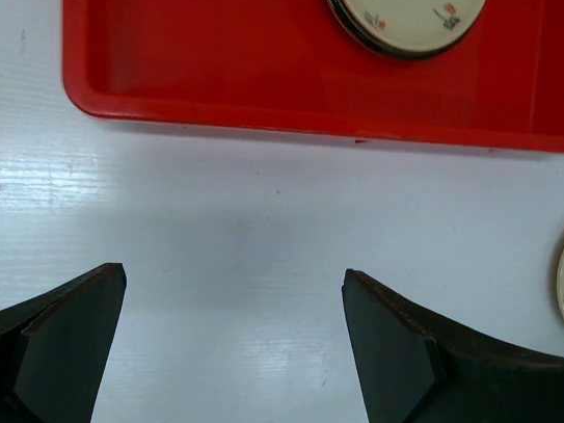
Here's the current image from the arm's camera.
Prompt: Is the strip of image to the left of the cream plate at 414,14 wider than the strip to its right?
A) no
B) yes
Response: B) yes

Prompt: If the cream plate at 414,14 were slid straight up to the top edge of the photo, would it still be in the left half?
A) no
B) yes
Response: A) no

